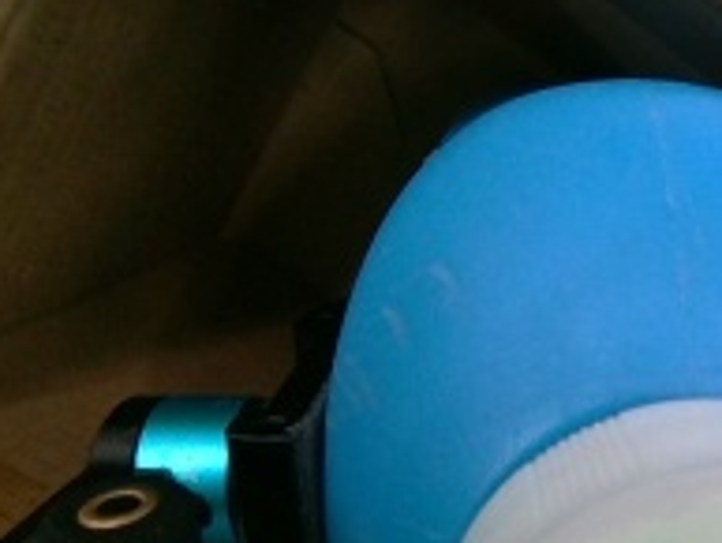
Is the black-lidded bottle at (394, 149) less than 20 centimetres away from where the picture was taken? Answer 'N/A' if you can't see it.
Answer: N/A
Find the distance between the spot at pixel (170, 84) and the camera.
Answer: 15.2 centimetres.
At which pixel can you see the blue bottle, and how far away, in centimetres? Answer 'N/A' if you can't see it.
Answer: (637, 380), 7.0 centimetres
